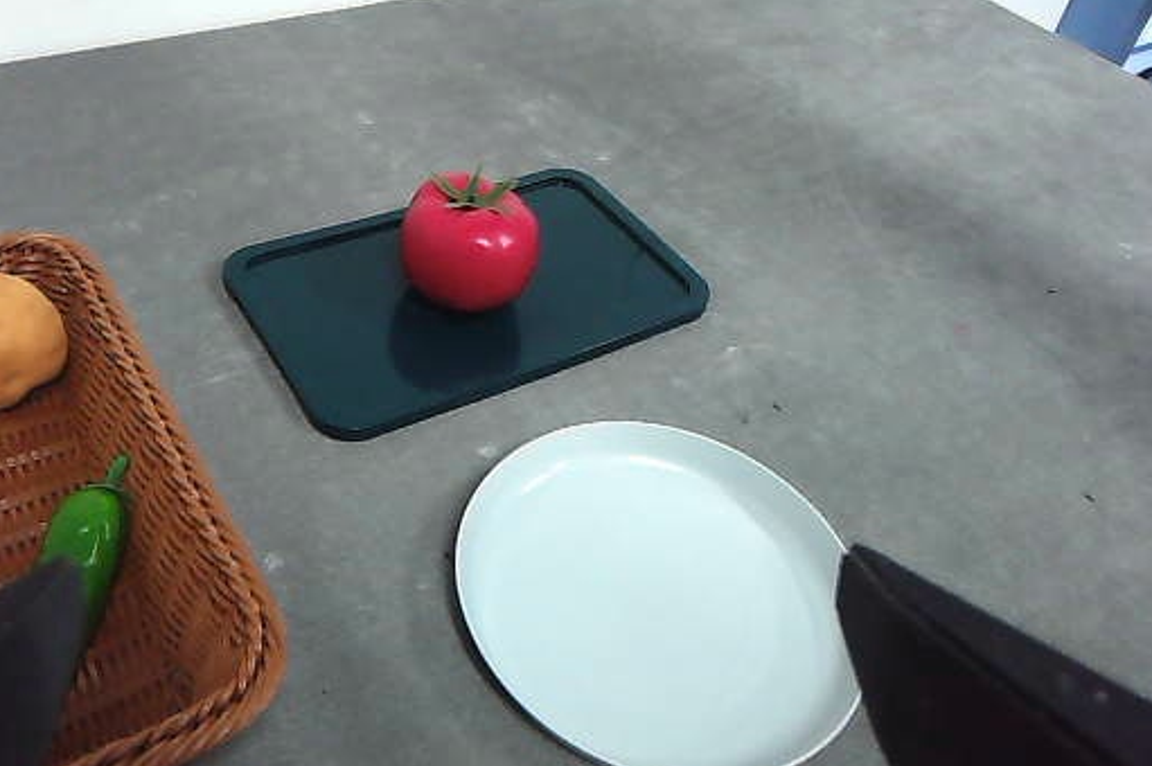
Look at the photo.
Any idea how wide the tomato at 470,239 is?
About 7.9 centimetres
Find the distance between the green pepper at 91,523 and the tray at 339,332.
About 19.4 centimetres
